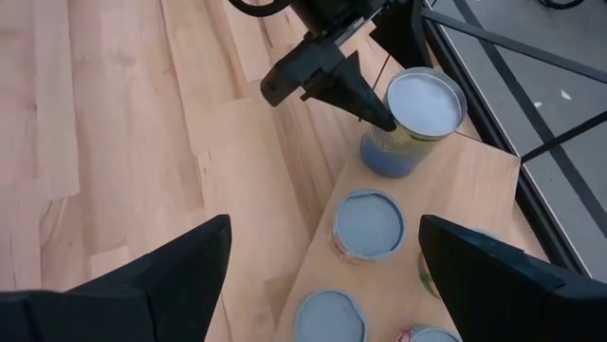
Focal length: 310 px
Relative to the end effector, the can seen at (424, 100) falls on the right.
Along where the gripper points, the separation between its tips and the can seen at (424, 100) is 0.177 m.
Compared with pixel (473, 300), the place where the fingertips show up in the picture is higher.
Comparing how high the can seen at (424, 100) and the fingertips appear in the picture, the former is higher.
